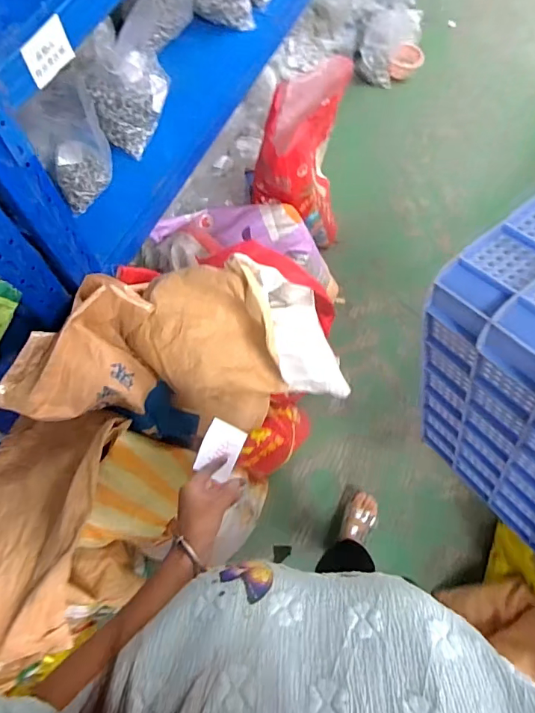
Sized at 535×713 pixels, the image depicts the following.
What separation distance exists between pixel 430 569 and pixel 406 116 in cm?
179.6

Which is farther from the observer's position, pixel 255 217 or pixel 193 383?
pixel 255 217

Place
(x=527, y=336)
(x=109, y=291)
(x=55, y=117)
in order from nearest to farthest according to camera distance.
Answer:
(x=527, y=336) < (x=109, y=291) < (x=55, y=117)

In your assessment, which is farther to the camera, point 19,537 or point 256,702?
point 19,537

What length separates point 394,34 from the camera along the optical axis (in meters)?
1.993

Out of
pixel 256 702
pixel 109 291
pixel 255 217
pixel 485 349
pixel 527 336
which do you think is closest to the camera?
pixel 256 702

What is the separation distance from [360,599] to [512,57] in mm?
2542

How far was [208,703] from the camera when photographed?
225 millimetres

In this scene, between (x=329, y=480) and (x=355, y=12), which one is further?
(x=355, y=12)

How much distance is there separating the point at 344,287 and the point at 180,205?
2.186 feet

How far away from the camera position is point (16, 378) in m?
0.803

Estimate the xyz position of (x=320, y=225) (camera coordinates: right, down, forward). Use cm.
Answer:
(19.1, -46.8, 161.9)

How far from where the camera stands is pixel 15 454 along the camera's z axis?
0.932 metres

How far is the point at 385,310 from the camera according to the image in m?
1.621

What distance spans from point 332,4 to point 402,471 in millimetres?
1826

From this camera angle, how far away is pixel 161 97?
107.4 centimetres

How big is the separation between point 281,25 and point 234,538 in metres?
1.465

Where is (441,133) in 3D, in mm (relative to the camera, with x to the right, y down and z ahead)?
(724, -929, 1891)

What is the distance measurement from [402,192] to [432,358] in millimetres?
1346

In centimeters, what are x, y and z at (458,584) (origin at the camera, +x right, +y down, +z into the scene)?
(56.8, 67.6, 134.9)

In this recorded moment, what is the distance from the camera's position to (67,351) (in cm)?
83.0

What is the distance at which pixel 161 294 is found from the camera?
87.2 centimetres

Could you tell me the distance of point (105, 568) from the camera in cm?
97.5
